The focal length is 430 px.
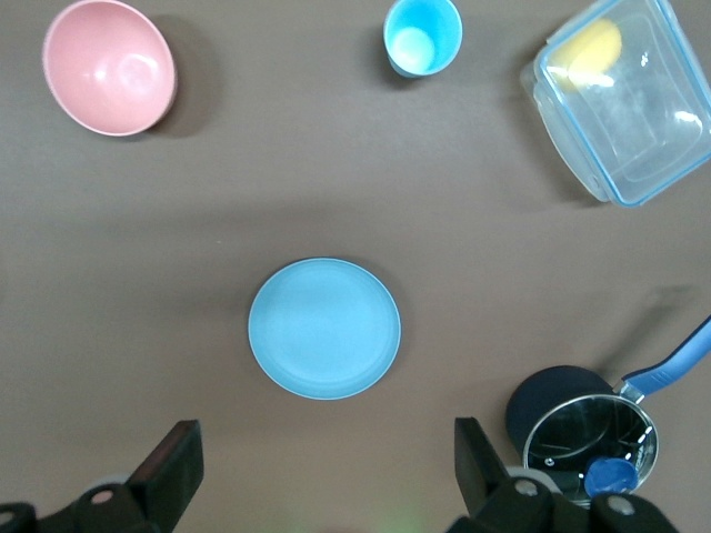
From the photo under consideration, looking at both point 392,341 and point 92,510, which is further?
point 392,341

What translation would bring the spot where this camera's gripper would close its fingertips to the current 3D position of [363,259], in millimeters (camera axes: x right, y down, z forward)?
(18, -72, 405)

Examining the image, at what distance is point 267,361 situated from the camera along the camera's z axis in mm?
585

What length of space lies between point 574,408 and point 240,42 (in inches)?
23.91

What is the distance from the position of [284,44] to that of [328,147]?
127 millimetres

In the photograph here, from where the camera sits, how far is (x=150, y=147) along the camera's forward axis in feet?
1.74

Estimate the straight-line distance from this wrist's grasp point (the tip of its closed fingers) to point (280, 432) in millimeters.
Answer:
512

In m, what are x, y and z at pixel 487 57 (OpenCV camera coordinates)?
(0.153, -0.251, 0.506)

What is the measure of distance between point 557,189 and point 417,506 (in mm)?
513

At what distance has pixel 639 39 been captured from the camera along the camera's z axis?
1.507 ft

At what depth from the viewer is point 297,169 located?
21.22 inches

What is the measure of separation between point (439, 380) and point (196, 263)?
1.220 ft

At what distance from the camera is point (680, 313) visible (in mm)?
585

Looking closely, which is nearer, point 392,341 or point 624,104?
point 624,104

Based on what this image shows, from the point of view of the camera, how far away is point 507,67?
50.9 centimetres

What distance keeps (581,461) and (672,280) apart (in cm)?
27.2

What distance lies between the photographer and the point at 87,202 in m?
0.55

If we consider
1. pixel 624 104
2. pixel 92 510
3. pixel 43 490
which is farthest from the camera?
pixel 43 490

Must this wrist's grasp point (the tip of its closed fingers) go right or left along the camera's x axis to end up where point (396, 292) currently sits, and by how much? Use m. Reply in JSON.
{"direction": "right", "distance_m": 0.061}

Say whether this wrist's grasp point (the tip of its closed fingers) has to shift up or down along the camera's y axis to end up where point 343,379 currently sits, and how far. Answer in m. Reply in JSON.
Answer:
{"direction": "down", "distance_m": 0.095}

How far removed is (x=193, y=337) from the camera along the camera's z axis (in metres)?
0.59

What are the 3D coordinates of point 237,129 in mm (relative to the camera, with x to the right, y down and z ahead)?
(-149, -171, 526)

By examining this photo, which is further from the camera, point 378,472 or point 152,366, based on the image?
point 378,472

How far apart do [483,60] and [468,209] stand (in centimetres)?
17.7

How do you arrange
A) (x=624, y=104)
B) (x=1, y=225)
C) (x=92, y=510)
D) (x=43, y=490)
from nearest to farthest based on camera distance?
(x=92, y=510) < (x=624, y=104) < (x=1, y=225) < (x=43, y=490)

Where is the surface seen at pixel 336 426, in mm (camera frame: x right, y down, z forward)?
(-33, 233, 629)

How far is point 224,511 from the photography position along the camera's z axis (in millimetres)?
665
